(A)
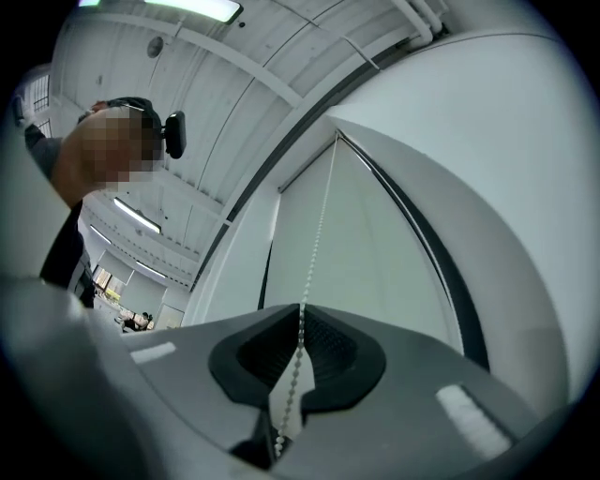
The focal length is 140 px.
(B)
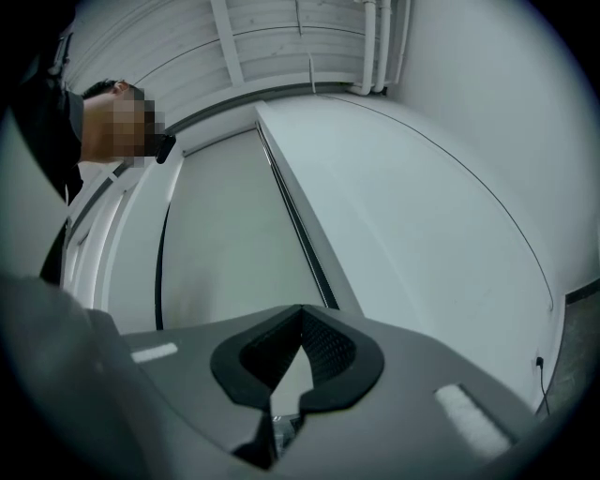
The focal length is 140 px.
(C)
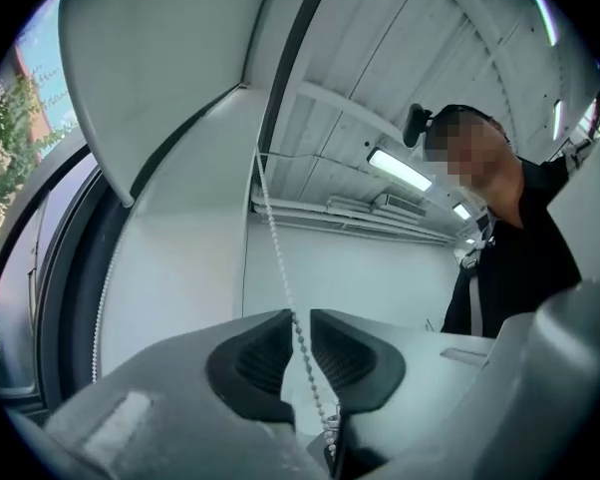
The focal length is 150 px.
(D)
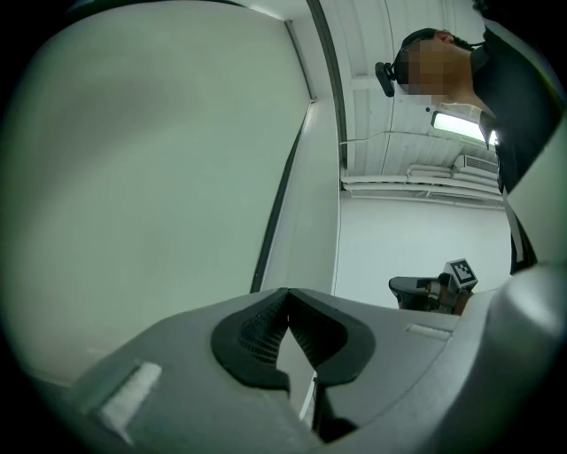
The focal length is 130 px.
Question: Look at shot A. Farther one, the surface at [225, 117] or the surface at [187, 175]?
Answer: The surface at [187, 175].

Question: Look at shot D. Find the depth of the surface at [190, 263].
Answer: Approximately 24.0 cm.

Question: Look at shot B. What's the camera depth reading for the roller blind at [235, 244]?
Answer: Approximately 56.5 cm.

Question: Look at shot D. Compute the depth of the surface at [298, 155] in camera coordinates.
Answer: Approximately 65.6 cm.

